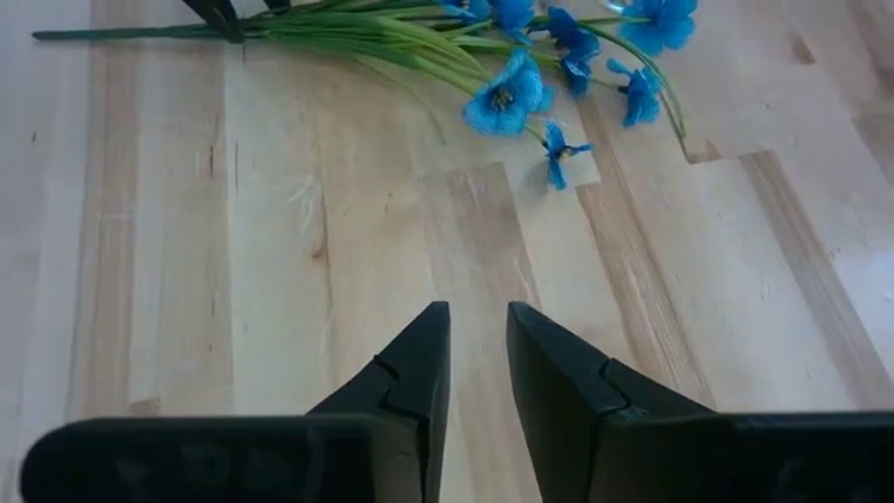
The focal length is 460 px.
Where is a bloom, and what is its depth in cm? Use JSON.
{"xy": [517, 95], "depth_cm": 18.7}
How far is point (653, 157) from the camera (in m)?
0.22
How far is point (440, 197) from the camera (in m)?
0.21
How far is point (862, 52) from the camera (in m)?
0.24
